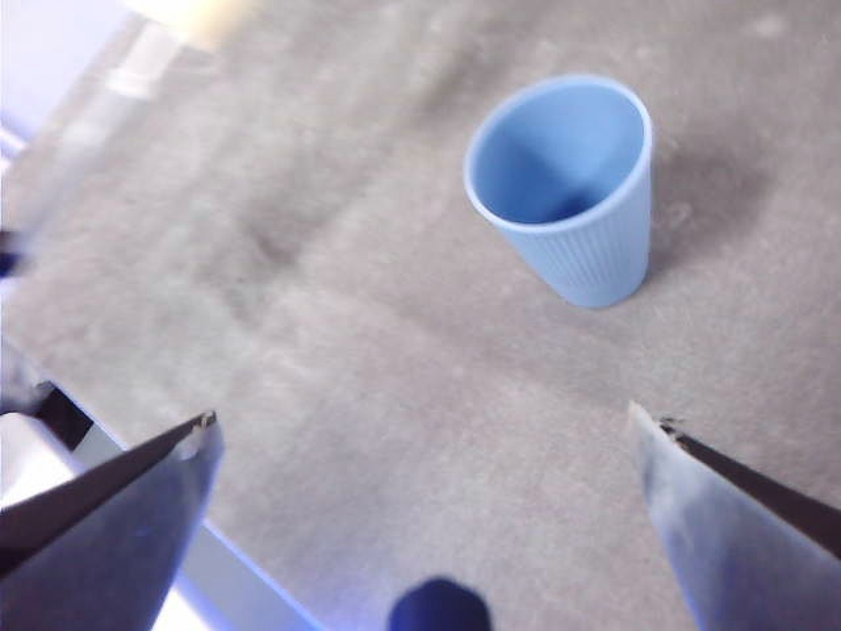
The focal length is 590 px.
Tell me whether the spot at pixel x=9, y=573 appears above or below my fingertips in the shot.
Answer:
below
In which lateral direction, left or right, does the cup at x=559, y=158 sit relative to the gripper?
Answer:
right
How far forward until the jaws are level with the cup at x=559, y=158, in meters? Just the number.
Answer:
0.193
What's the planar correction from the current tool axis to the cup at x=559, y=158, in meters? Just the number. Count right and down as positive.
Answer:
0.065, -0.037
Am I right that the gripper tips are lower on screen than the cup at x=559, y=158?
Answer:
yes
